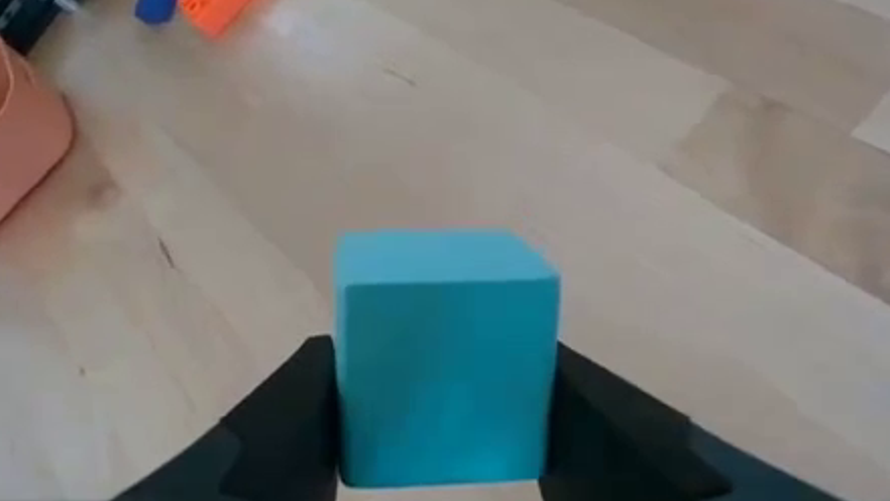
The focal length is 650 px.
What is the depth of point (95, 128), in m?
0.47
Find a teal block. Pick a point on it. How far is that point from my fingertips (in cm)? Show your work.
Where the fingertips would meet: pixel (438, 365), depth ≈ 10.9 cm
Teal block: pixel (447, 291), depth ≈ 8.4 cm
Forward = object depth - fingertip depth = 8.4 - 10.9 = -2.5 cm
Right of the fingertips ≈ -0.1 cm
Down from the fingertips ≈ -1.4 cm
Straight-line distance = √(forward² + right² + down²) = √((-2.5)² + (-0.1)² + (-1.4)²) = 2.9 cm
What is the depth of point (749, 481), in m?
0.06
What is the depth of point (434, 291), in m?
0.08
